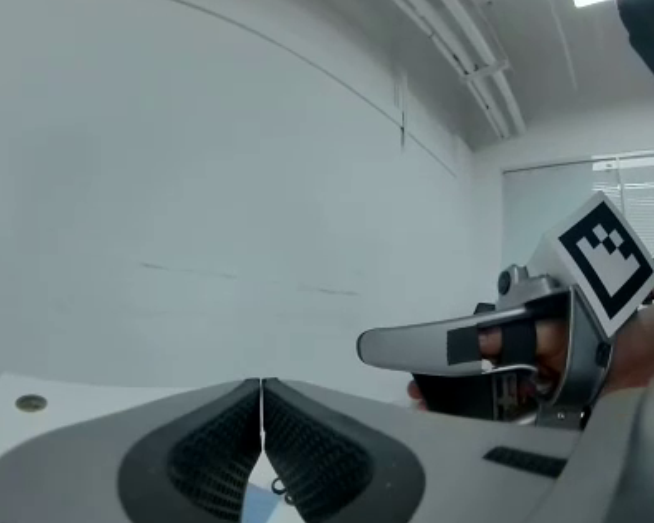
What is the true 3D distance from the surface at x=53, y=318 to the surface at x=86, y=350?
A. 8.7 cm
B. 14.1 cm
B.
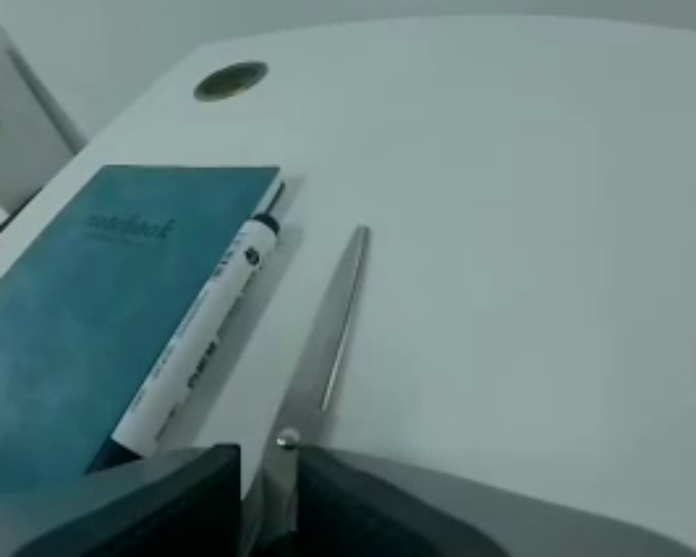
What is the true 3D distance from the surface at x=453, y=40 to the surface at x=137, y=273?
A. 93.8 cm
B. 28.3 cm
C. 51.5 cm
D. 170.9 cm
B.
